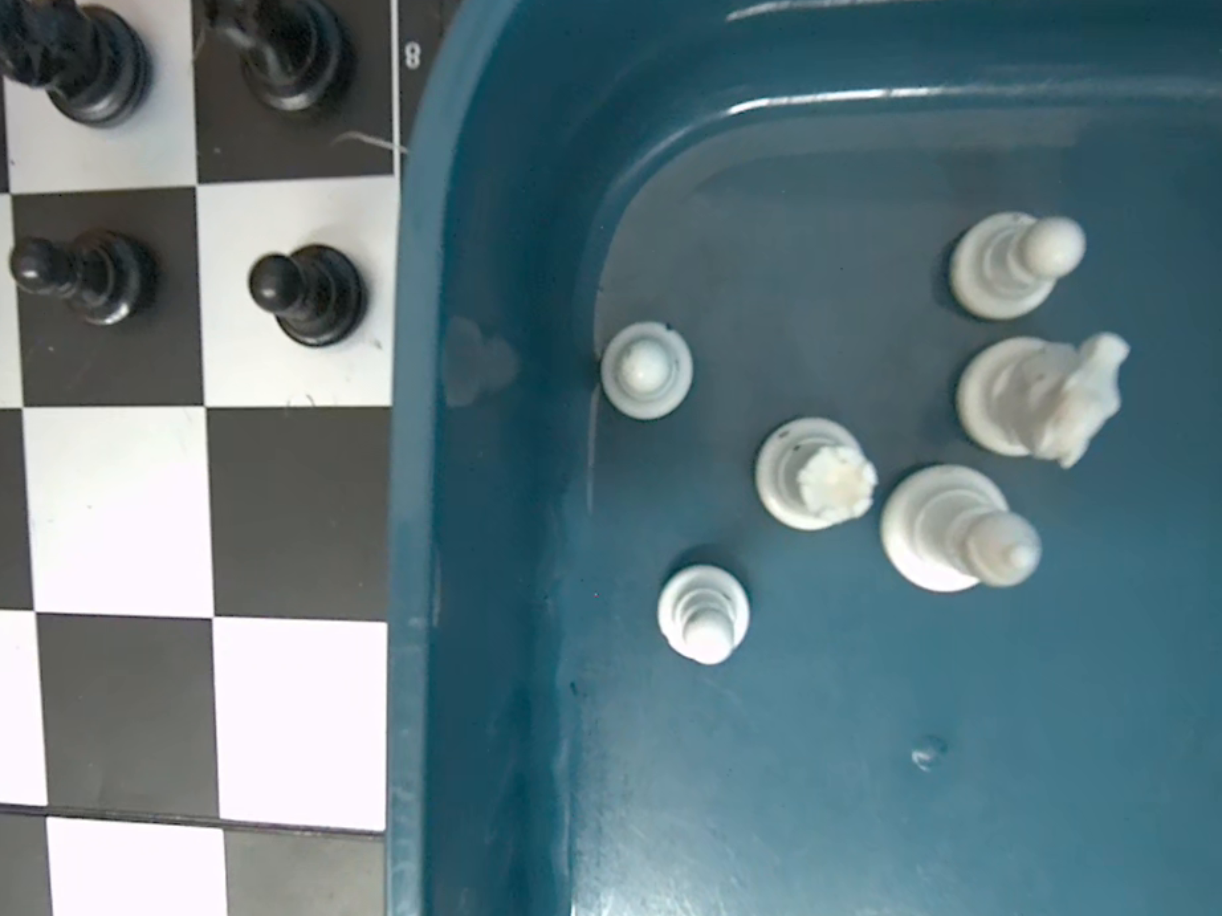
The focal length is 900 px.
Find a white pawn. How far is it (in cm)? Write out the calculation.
Location: (1021, 252)
Edge pixels: (965, 308), (1053, 216)
Size in the image = sqrt((1053 - 965)^2 + (308 - 216)^2) = 127 px
Physical size: about 2.0 cm
Depth = focal length * physical size / size in the image = 900 * 2.0 / 127 = 14.2 cm
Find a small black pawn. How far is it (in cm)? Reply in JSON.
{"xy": [305, 285], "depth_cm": 13.5}
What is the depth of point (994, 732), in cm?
15.8
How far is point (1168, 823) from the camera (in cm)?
15.5
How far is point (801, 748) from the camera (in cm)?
16.4
